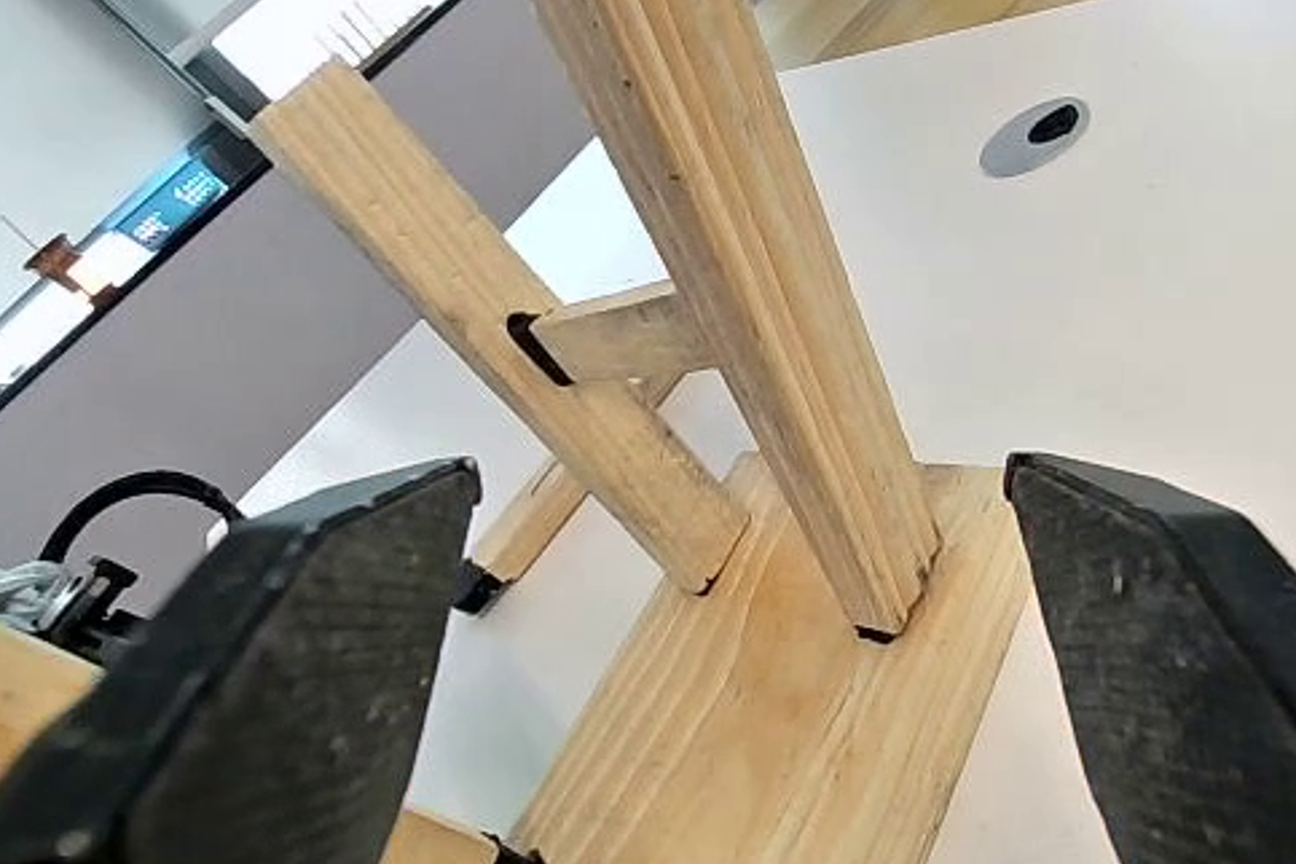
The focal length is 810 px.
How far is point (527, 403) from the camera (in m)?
0.280
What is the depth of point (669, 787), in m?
0.259
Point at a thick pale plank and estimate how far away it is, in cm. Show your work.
Pixel: (328, 132)
Opposite edges: (292, 91), (727, 552)
Size in pixels = √((727 - 292)² + (552 - 91)²) = 634 px
Physical size ≈ 21.0 cm
Distance from the camera = focal length · physical size / size in pixels = 810 · 21.0 / 634 = 26.8 cm
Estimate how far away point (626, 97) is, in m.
0.150
